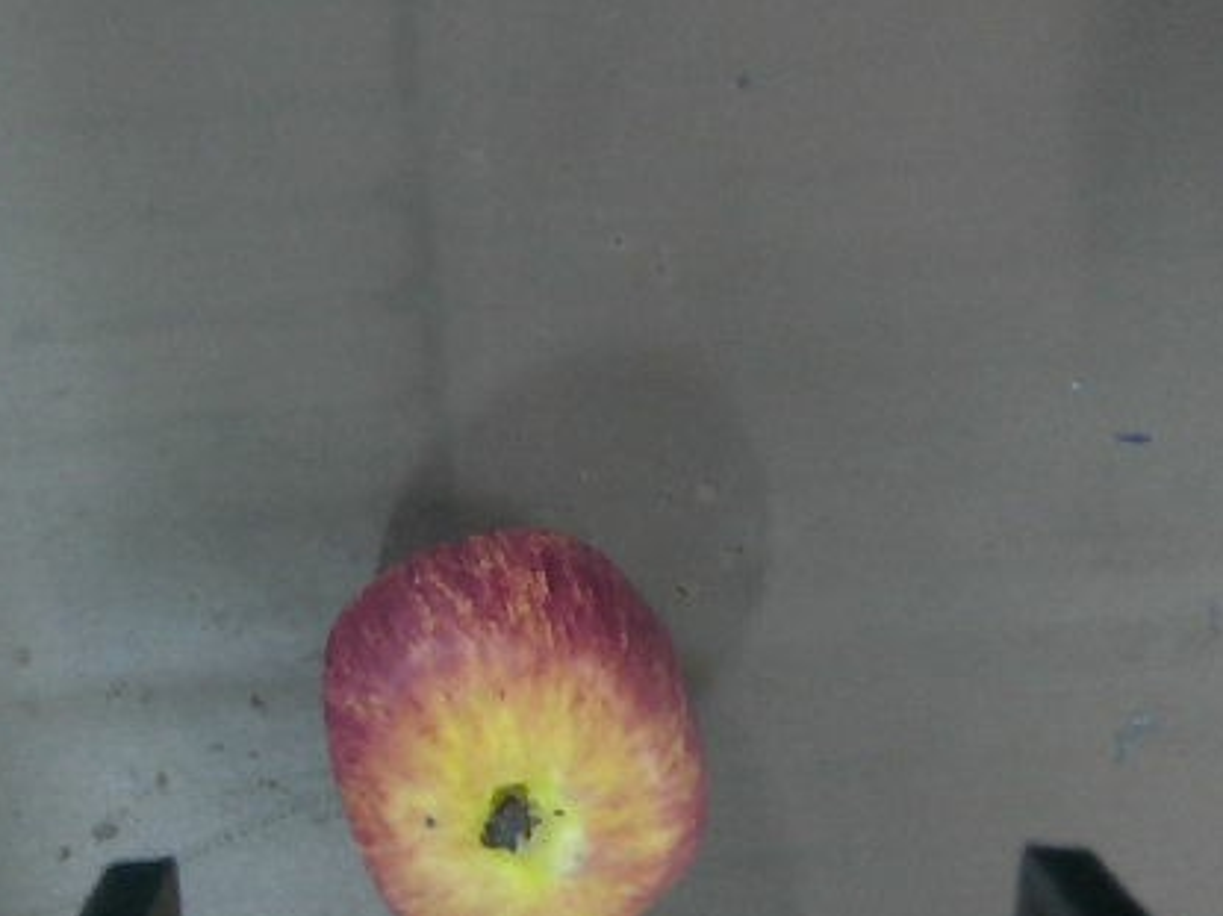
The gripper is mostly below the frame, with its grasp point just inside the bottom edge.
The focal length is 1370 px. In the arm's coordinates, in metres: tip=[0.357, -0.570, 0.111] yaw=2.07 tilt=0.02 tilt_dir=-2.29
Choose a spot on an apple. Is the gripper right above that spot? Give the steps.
Apple: at (514, 734)
Where the gripper would land: (572, 749)
Offset right in the picture ≈ -0.009 m
Offset up in the picture ≈ 0.002 m
Picture right, in the arm's axes = (cos(yaw), sin(yaw)) = (cos(2.07), sin(2.07)) = (-0.479, 0.878)
Picture up, in the arm's axes = (-sin(yaw), cos(yaw)) = (-0.878, -0.479)
Move = offset right · picture right + offset up · picture up = -0.009 · (-0.479, 0.878) + 0.002 · (-0.878, -0.479) = (0.003, -0.009) m
Target = tip + move = (0.357, -0.570) + (0.003, -0.009) = (0.360, -0.579) m
Length of the move = √(0.003² + (-0.009)²) = 0.009 m
Lined up (within 0.02 m)? 0.009 < 0.02, so yes
